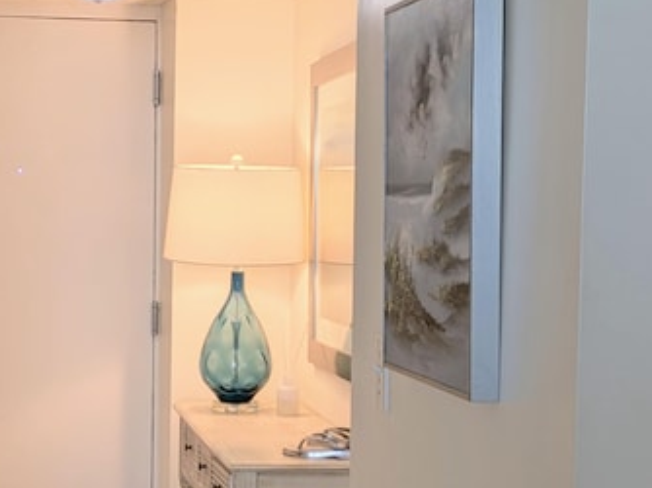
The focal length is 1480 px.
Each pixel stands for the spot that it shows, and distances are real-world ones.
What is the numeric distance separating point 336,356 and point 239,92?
1116 millimetres

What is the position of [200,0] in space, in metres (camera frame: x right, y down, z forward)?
(-0.40, -0.77, 4.73)

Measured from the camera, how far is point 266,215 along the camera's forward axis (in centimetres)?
431

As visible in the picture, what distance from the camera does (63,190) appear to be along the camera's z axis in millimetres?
5005

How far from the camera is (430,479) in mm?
2086

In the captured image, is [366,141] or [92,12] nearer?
[366,141]

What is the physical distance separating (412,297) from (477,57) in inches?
15.6

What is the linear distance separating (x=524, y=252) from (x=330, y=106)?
96.6 inches

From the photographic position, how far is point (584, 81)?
1593 millimetres

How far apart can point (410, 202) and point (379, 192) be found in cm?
28

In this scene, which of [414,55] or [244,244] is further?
[244,244]

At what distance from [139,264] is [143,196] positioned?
9.3 inches

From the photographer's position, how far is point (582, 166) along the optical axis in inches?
62.9

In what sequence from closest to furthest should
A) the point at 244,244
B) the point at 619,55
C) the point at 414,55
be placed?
the point at 619,55
the point at 414,55
the point at 244,244

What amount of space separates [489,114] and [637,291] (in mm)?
346

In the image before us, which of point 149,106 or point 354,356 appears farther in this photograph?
point 149,106

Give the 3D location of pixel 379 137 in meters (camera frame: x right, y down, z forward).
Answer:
(0.09, -0.17, 2.40)

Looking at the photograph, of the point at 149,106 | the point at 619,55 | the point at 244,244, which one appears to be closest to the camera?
the point at 619,55

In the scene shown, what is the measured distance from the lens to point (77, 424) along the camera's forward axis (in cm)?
501

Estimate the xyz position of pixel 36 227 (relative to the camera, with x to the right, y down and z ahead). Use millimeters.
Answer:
(-983, -57, 4985)

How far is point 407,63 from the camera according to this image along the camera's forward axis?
213 cm

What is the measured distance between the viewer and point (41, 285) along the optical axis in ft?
16.4

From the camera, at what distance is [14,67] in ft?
16.3
